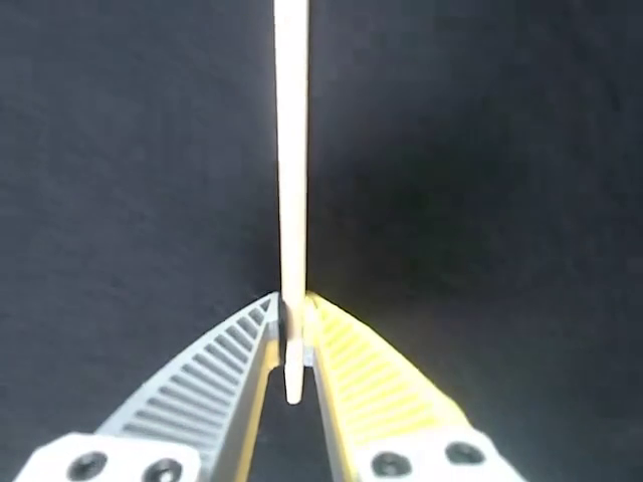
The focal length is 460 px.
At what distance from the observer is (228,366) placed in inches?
4.08
